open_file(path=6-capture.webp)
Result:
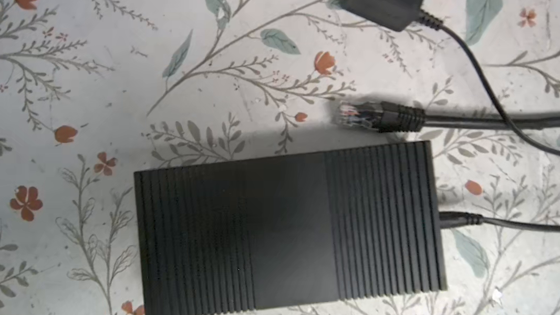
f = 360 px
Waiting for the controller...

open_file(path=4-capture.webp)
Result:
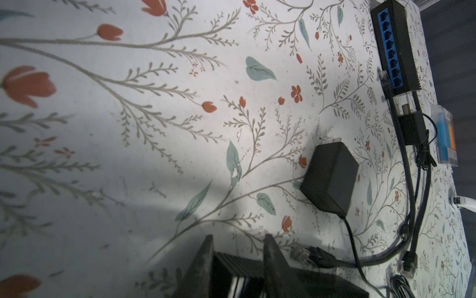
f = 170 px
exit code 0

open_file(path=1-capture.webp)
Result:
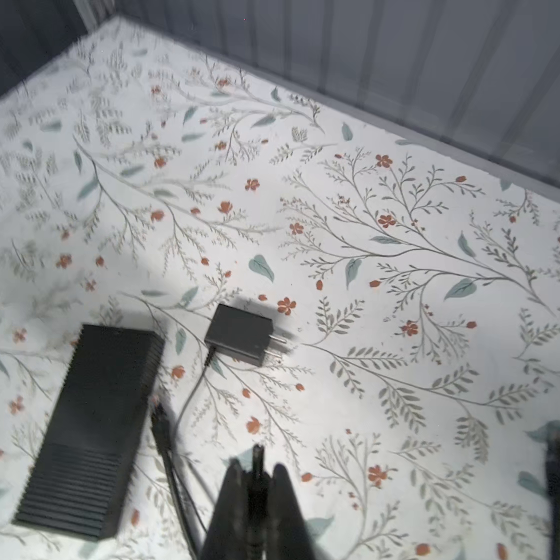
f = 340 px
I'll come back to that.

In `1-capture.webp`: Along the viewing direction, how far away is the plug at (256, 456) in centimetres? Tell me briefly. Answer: Depth: 9.3 cm.
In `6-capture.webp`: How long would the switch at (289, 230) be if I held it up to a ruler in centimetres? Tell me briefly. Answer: Looks like 14.2 cm.
